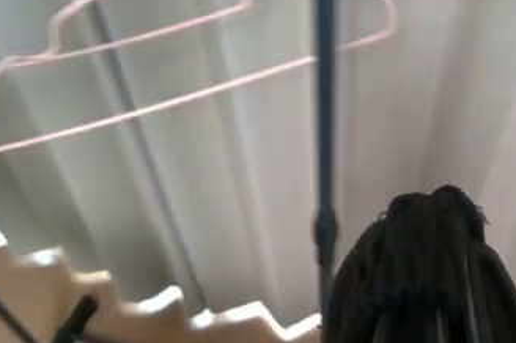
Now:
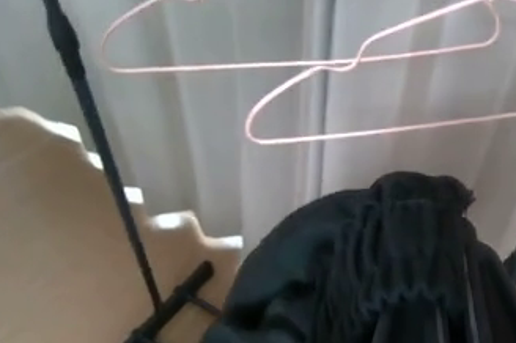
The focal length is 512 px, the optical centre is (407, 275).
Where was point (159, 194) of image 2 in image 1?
[18, 240]
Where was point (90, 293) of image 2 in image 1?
out of view
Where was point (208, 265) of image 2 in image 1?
[89, 299]
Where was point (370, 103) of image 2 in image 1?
[179, 93]
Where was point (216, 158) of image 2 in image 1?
[57, 187]
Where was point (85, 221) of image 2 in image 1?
out of view
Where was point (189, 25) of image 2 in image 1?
out of view
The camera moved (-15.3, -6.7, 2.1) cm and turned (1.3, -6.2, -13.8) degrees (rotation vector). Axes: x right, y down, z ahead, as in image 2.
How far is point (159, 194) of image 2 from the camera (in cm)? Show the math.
Match in image 1: (18, 240)
Lens distortion: too large to triangulate
Depth ≈ 154.1 cm
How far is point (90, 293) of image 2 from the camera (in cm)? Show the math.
Match in image 1: out of view, so can't triangulate
Depth ≈ 141.6 cm
